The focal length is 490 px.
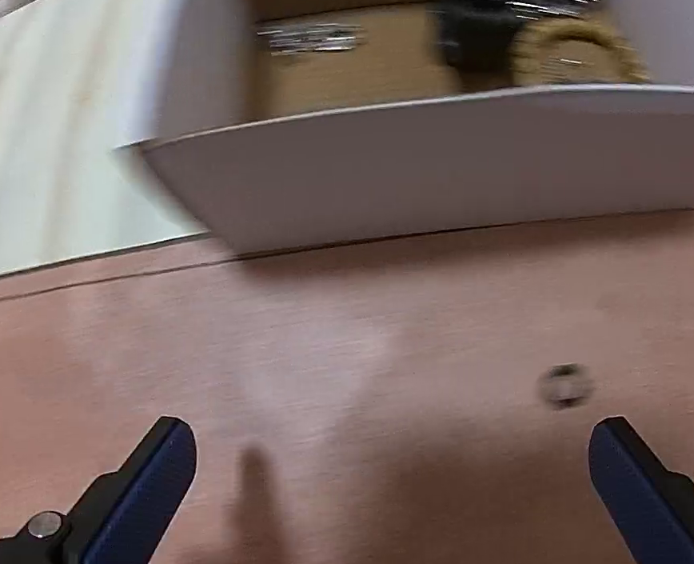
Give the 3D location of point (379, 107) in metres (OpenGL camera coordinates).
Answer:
(0.006, 0.035, -0.095)

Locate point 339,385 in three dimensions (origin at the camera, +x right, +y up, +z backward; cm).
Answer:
(-0.3, -3.2, -14.8)

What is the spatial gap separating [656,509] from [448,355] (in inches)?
3.28

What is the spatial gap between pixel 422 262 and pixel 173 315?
0.09 m

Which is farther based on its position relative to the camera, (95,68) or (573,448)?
(95,68)

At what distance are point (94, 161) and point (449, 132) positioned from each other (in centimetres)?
16.0

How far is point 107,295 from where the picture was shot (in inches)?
6.63

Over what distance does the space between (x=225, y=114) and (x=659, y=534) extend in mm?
172

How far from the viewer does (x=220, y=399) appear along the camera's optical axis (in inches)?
5.96

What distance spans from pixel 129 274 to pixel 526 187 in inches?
5.49

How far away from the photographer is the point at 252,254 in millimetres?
166

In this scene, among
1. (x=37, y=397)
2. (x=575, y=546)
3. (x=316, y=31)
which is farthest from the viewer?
(x=316, y=31)

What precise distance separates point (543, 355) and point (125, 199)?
6.47 inches

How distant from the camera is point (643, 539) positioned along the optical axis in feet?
0.24

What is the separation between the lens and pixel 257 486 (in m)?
0.14

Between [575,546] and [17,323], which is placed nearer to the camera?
[575,546]

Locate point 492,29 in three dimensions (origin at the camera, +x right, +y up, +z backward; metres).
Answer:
(0.043, 0.077, -0.131)

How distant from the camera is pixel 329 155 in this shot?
0.11 meters

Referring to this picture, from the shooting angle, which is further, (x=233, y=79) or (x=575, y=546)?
(x=233, y=79)

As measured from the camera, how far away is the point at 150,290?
6.57 inches

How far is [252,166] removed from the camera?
0.371 ft

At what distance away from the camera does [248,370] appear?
0.15 m

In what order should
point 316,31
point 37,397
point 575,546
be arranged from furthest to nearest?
point 316,31
point 37,397
point 575,546
